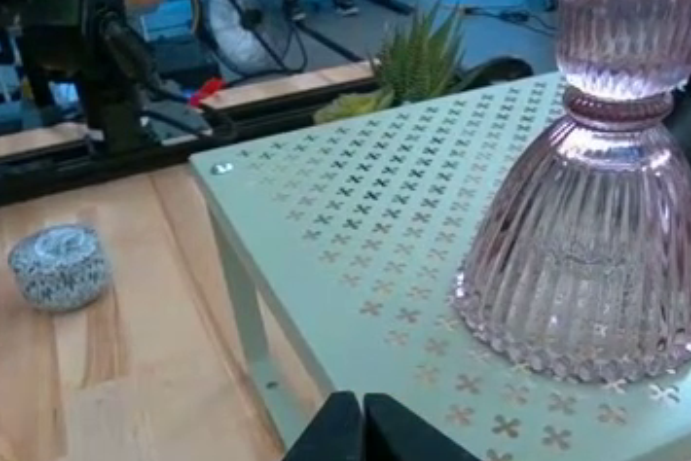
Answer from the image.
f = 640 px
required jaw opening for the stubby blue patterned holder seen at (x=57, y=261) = 6 cm
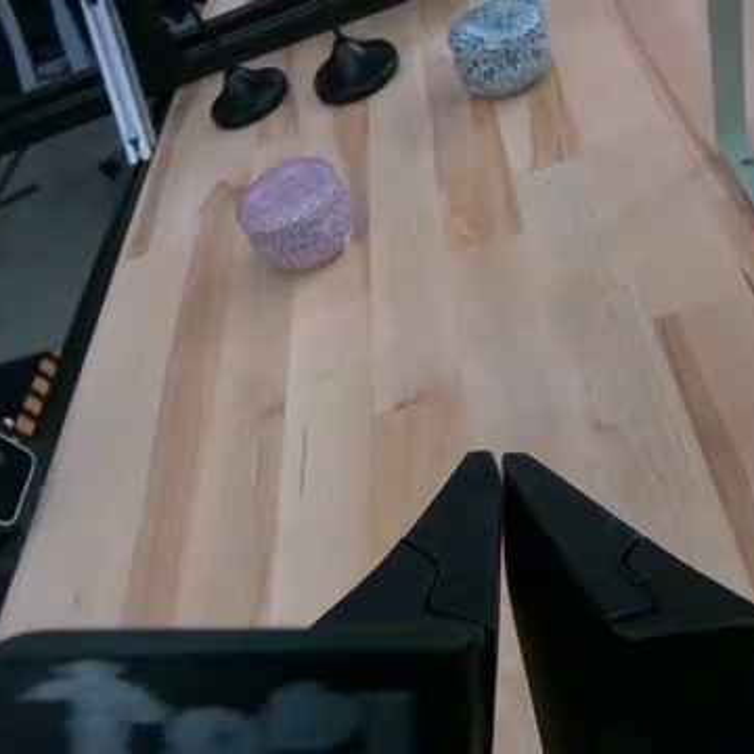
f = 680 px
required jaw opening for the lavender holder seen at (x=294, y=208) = 6 cm
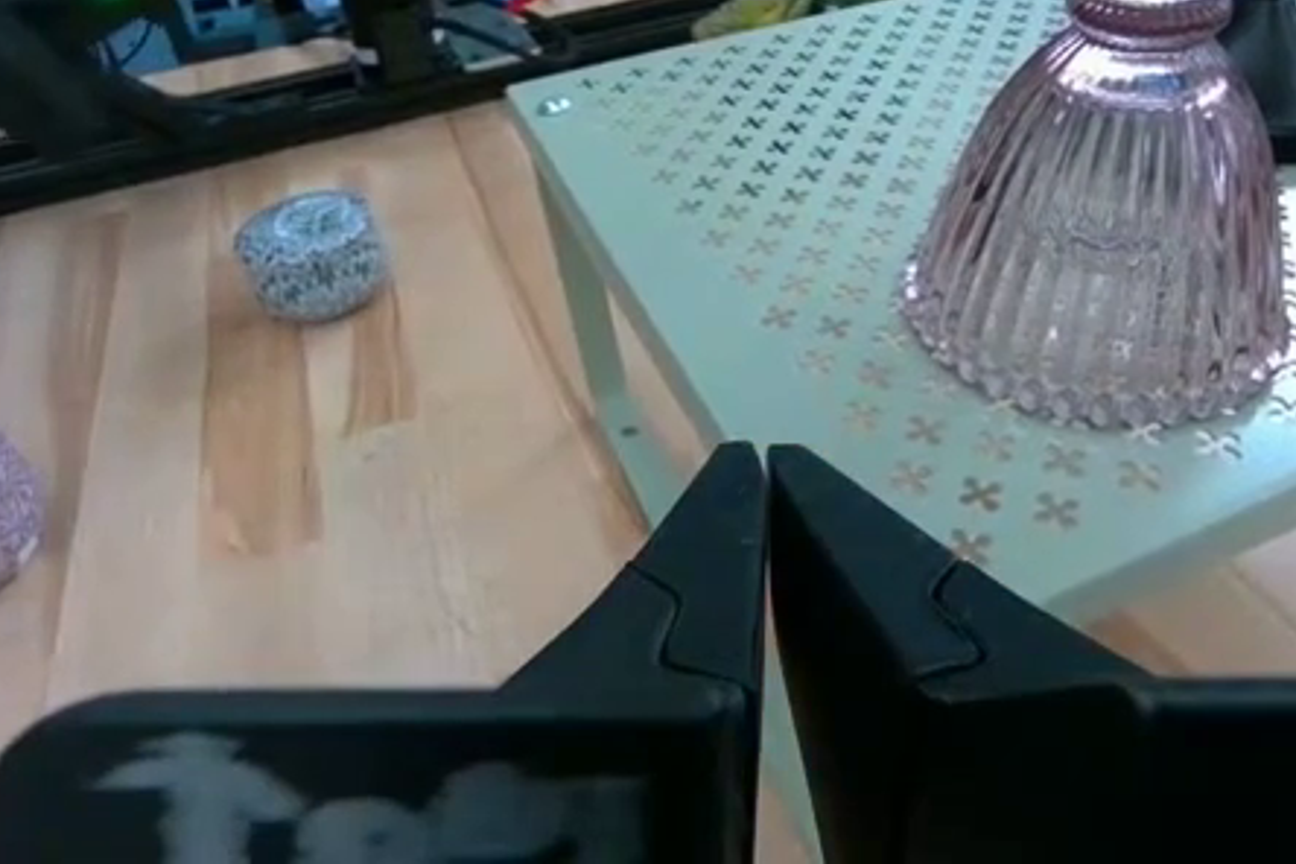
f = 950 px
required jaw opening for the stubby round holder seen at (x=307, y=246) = 6 cm
